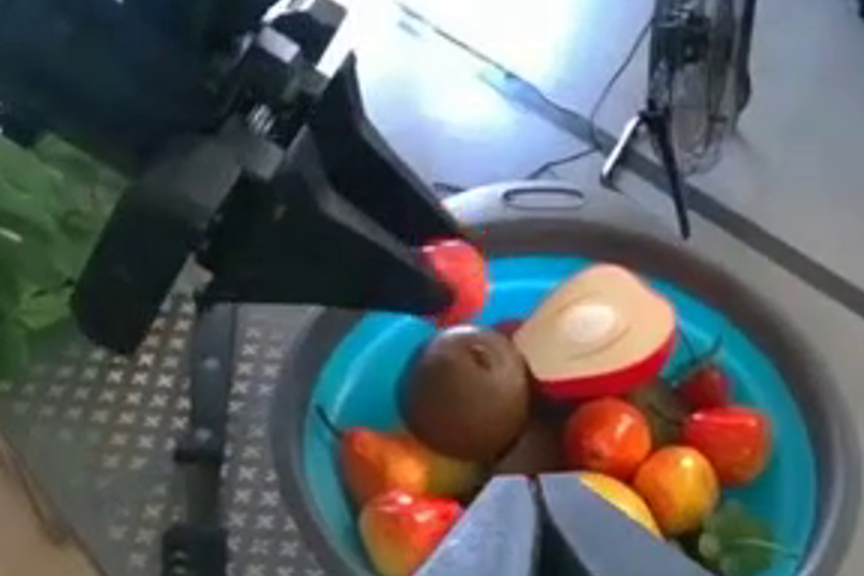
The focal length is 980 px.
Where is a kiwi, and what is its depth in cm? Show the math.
Pixel: (466, 385)
Edges: (439, 451), (498, 333)
Size in the image = √((498 − 439)² + (451 − 333)²) = 132 px
Physical size ≈ 4.8 cm
Distance from the camera = focal length × physical size ÷ size in the image = 980 × 4.8 ÷ 132 = 35.6 cm
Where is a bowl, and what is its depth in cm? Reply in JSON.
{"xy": [544, 226], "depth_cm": 39.8}
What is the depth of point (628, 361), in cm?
34.3
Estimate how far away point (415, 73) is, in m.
2.393
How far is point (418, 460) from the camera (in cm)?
34.8
